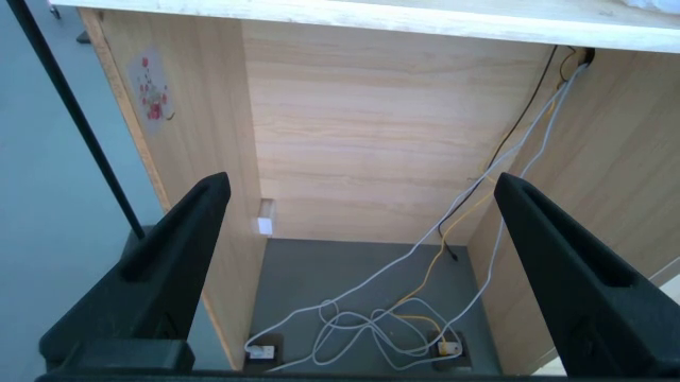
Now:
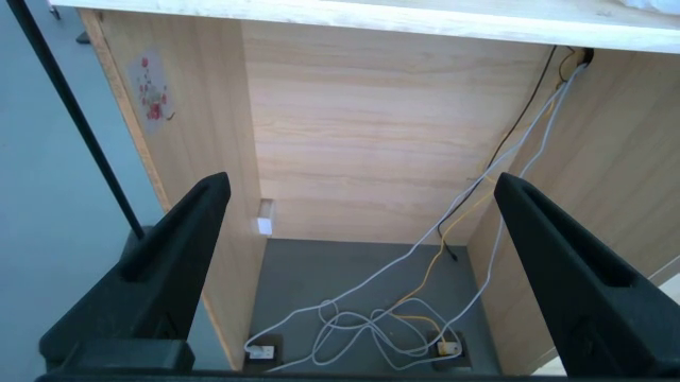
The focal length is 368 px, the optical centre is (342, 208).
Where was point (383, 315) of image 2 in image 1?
[383, 315]
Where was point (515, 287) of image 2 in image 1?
[516, 287]
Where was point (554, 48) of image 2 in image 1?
[554, 47]
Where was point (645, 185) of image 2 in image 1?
[646, 185]
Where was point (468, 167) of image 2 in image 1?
[468, 167]
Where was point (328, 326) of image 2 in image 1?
[329, 326]
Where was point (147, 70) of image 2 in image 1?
[147, 70]
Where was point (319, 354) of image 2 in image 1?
[319, 354]
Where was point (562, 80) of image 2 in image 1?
[563, 79]
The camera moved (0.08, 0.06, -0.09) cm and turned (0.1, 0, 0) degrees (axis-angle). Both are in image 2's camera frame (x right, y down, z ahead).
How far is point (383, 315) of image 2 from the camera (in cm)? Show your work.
Same point in image 1: (383, 315)
Lens distortion: small
Without the rotation = (383, 315) rotated by (-0.1, 0, 0) degrees = (383, 316)
Shift in y = 316 - 315 = 1 px, too small to triangulate
Estimated depth: about 112.8 cm
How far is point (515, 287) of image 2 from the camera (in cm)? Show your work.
Same point in image 1: (516, 287)
Lens distortion: small
Without the rotation = (516, 287) rotated by (-0.1, 0, 0) degrees = (516, 288)
Shift in x = 516 - 515 = 1 px, too small to triangulate
Estimated depth: about 102.8 cm
